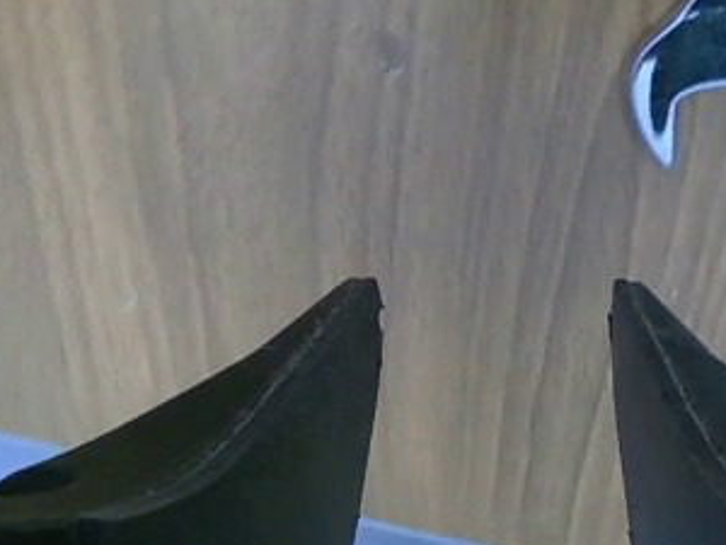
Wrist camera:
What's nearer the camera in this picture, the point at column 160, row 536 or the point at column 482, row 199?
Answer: The point at column 160, row 536
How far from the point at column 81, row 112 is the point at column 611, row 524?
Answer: About 15.9 cm
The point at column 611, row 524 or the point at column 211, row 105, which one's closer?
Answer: The point at column 211, row 105
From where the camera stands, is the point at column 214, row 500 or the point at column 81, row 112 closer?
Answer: The point at column 214, row 500
